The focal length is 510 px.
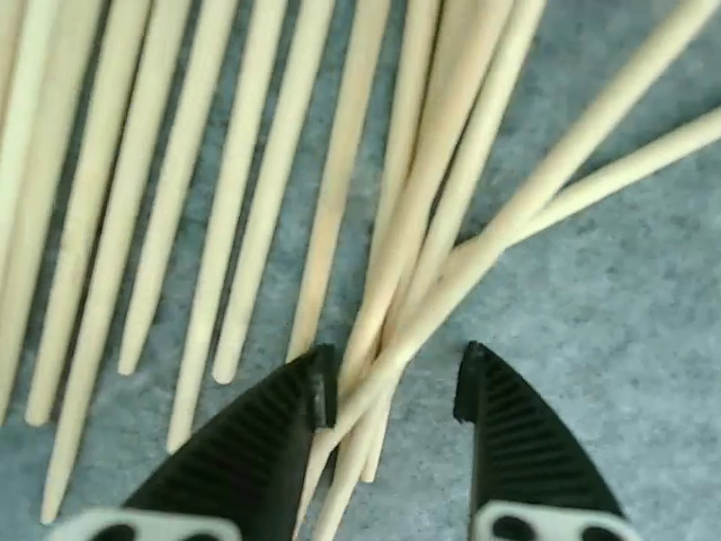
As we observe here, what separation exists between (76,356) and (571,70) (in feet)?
0.420

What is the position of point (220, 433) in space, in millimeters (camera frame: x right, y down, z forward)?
(-29, 30, 95)

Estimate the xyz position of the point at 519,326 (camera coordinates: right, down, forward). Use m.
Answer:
(0.036, 0.014, 0.124)

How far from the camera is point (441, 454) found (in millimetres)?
140

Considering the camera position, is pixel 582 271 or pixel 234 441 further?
pixel 582 271

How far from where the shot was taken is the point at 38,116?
0.100 meters

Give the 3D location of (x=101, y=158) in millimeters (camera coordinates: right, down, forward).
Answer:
(-55, -23, 104)

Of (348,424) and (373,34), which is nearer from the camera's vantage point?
(373,34)

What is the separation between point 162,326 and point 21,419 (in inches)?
1.92

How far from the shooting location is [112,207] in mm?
108

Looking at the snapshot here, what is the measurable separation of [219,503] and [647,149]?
4.16 inches

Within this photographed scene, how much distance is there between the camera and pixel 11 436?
0.434 ft

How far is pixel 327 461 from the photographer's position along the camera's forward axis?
0.142 m

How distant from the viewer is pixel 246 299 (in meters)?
0.117

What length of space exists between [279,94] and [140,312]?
0.193ft

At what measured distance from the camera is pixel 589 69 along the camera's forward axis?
0.333ft

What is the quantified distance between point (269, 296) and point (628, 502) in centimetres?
12.2

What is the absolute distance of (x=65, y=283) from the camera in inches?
4.47

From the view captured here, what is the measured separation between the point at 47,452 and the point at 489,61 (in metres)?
0.145

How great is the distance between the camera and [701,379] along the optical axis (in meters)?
0.133
